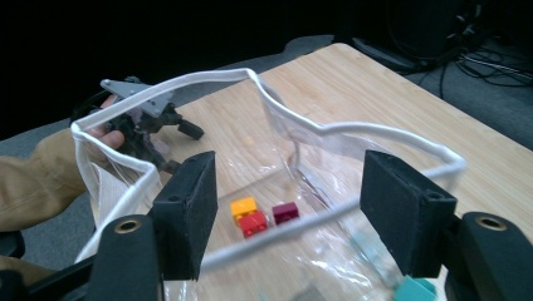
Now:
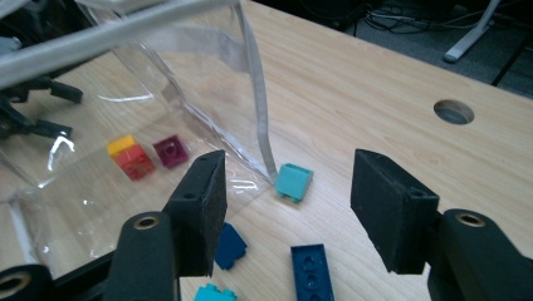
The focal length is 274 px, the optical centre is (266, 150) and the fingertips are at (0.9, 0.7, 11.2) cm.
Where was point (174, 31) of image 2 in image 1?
[341, 140]
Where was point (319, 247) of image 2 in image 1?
out of view
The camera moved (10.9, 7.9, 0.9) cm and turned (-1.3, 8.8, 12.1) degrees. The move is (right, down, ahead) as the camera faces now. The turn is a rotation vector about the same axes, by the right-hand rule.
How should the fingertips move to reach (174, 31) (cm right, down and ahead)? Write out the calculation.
Same point in image 1: (341, 140)
Lens distortion: small
Corrected for the turn = (341, 140) rotated by (1.3, -8.8, -12.1) degrees = (293, 123)
Disparity in x = 293 - 174 = 119 px
Pixels from centre = 293 - 266 = 27 px
Depth = (focal length · move right - pixels from centre · move ahead) / disparity = (274 · 10.9 - 27 · 0.9) / 119 = (2986.6 - 24.3) / 119 = 2962.3 / 119 = 24.9 cm
Right of the camera = (x - centre x) · depth / focal length = (174 - 266) · 24.9 / 274 = -8.4 cm
Down from the camera = (y - centre y) · depth / focal length = (31 - 150) · 24.9 / 274 = -10.8 cm
Offset = (right, down, depth) - fingertips = (-8.4, -10.8, 24.9) - (0.9, 0.7, 11.2) = (-9.3, -11.5, 13.7) cm
If I closed now, would that point be between the fingertips? no
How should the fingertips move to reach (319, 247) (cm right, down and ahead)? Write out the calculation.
Same point in image 1: out of view, so can't triangulate
Depth by eye ≈ 25.8 cm
Right of the camera = (x - centre x) · depth / focal length = (319 - 266) · 25.8 / 274 = 5.0 cm
Down from the camera = (y - centre y) · depth / focal length = (247 - 150) · 25.8 / 274 = 9.1 cm
Offset = (right, down, depth) - fingertips = (5.0, 9.1, 25.8) - (0.9, 0.7, 11.2) = (4.1, 8.4, 14.6) cm
If I closed now, would that point be between the fingertips? no
